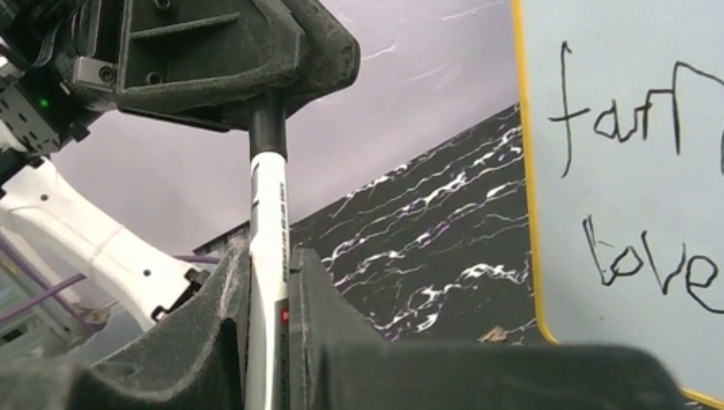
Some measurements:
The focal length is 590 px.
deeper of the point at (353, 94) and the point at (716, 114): The point at (353, 94)
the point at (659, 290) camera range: 15.8 inches
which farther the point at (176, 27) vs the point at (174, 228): The point at (174, 228)
